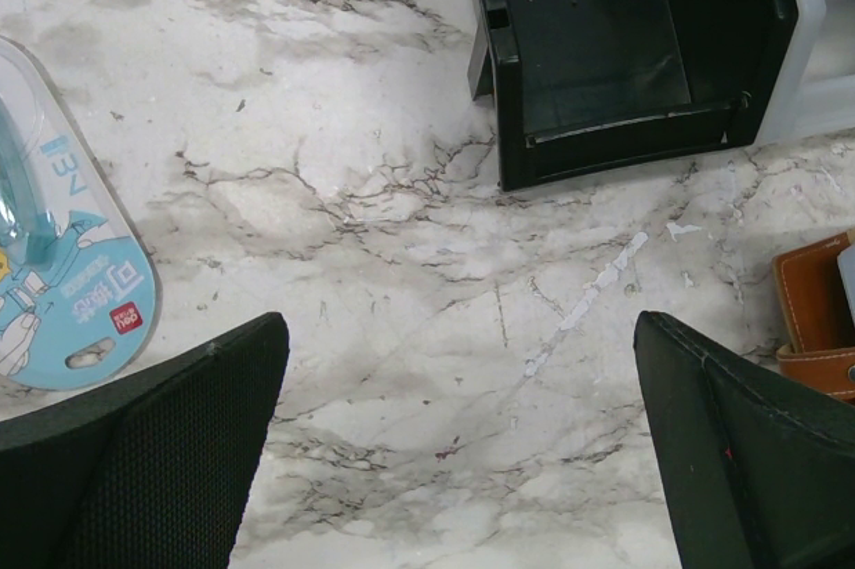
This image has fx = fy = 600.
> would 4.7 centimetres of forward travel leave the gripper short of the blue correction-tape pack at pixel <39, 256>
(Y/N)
Y.
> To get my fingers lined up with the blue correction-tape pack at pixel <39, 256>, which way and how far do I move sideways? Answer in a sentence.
I need to move sideways to line up with the blue correction-tape pack at pixel <39, 256>, and the move is 18.9 centimetres left.
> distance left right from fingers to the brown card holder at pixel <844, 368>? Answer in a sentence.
With respect to the gripper tips, the lateral displacement of the brown card holder at pixel <844, 368> is 15.4 centimetres right.
